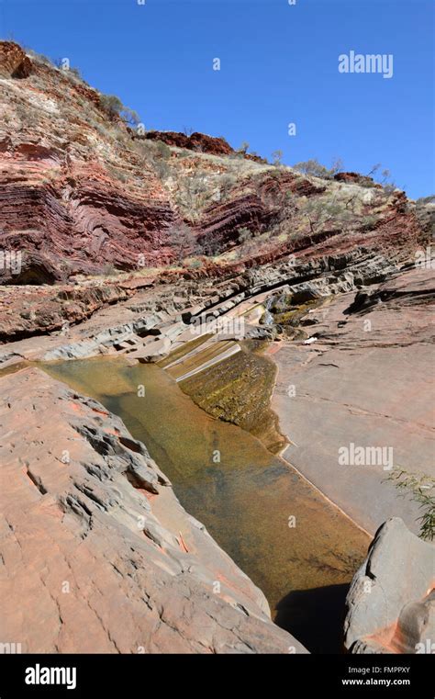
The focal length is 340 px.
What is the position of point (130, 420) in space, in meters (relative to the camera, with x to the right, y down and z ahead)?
(-2.49, 2.03, 9.83)

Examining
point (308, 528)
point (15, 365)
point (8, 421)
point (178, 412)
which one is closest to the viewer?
point (308, 528)

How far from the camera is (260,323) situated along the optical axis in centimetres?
1814

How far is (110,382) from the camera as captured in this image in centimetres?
1334

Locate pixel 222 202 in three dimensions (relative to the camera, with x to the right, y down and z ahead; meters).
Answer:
(0.51, -14.76, 34.44)

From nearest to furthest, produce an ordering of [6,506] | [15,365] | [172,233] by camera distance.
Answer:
1. [6,506]
2. [15,365]
3. [172,233]

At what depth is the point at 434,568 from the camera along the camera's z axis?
138 inches

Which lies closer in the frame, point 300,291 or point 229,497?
point 229,497

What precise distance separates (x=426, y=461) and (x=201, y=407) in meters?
6.23

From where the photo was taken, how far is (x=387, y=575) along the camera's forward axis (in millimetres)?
3389

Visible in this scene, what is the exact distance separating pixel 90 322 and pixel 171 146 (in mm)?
37527

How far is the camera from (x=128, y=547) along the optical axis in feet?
10.5

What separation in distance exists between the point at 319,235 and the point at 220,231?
1020cm

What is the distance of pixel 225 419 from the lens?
31.4ft

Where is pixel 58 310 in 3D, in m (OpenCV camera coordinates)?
(-9.23, -2.29, 19.86)

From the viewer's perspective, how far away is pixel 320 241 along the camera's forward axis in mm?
26438

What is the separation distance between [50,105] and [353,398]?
35373 mm

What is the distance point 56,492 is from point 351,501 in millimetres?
4613

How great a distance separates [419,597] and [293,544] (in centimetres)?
216

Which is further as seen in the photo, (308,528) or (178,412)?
(178,412)

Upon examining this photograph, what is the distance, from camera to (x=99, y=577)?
9.51ft

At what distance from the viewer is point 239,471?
23.3 ft

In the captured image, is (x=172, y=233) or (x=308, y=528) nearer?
(x=308, y=528)
